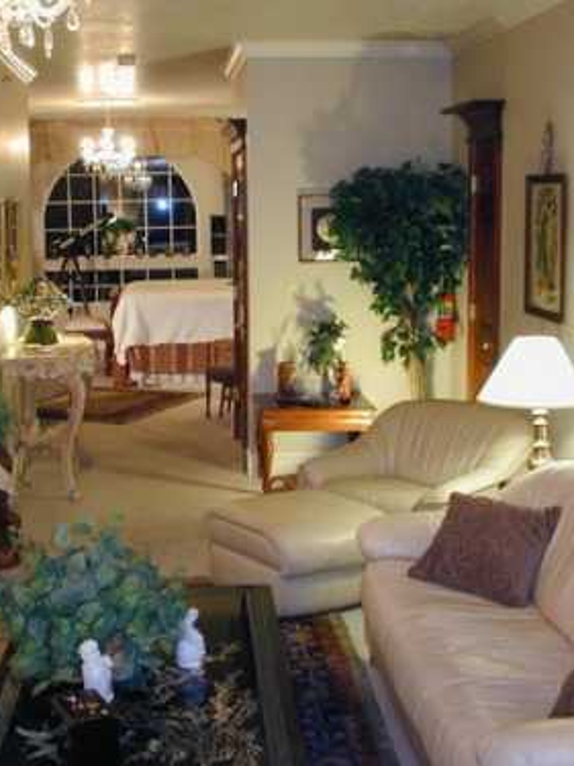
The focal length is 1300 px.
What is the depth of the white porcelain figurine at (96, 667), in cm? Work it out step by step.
Endpoints: (95, 639), (104, 702)
Real size ≈ 16.7 cm
Size in pixels = √((104 − 95)² + (702 − 639)²) = 64 px
Distance from the camera = focal length × real size / size in pixels = 1300 × 16.7 / 64 = 339.2 cm
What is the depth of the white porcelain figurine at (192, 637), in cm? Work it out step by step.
Endpoints: (197, 608), (187, 672)
Real size ≈ 18.8 cm
Size in pixels = √((197 − 187)² + (672 − 608)²) = 65 px
Distance from the camera = focal length × real size / size in pixels = 1300 × 18.8 / 65 = 376.0 cm
